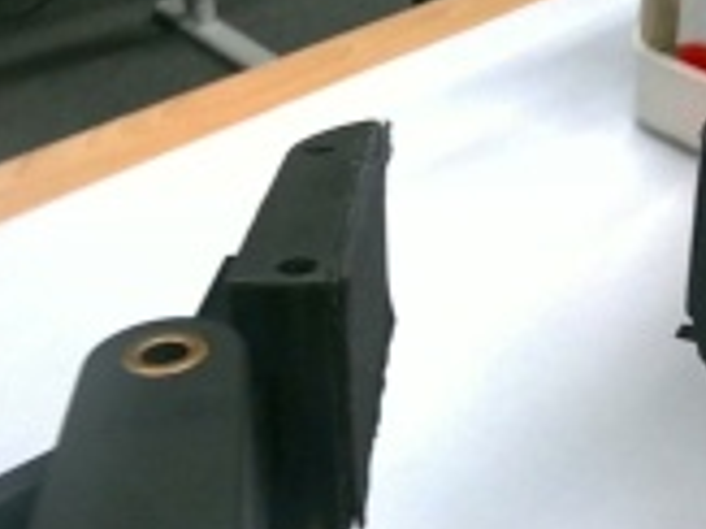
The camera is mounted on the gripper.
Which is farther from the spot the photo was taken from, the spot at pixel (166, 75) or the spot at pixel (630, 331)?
the spot at pixel (166, 75)

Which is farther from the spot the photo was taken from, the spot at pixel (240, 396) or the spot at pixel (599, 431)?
the spot at pixel (599, 431)

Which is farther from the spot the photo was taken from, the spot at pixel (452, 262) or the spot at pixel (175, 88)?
the spot at pixel (175, 88)

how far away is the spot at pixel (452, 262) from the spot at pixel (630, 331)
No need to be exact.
3 in

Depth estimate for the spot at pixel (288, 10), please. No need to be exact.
85 in

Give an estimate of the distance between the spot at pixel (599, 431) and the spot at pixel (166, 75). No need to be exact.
68 in

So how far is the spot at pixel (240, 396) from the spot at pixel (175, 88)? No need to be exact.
75 in

